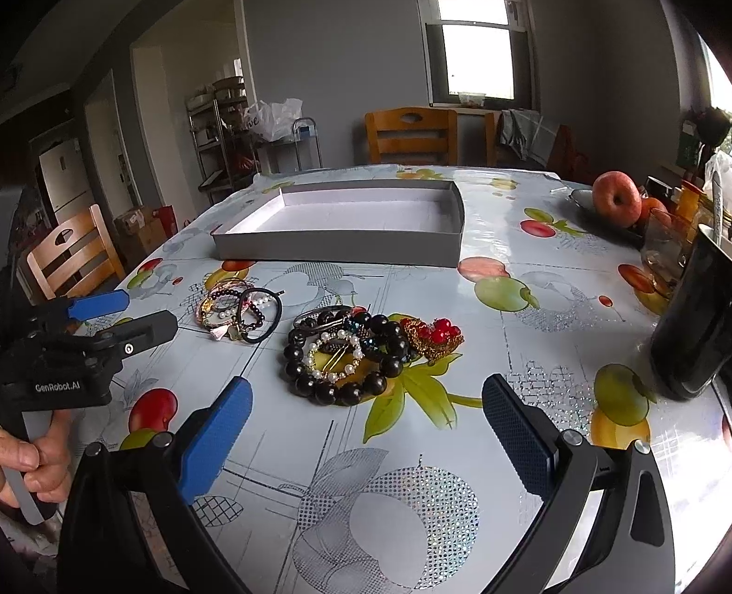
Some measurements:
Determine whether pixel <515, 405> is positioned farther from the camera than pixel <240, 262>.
Nope
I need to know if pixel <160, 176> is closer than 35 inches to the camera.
Nope
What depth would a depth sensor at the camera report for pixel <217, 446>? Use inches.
About 3.0 inches
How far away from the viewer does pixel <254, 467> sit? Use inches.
About 5.2 inches
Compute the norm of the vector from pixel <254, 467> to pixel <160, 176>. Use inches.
About 98.4 inches
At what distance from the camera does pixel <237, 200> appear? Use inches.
About 22.5 inches
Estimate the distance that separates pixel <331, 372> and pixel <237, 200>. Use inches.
About 21.3 inches
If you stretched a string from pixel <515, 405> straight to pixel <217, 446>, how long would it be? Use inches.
About 3.9 inches
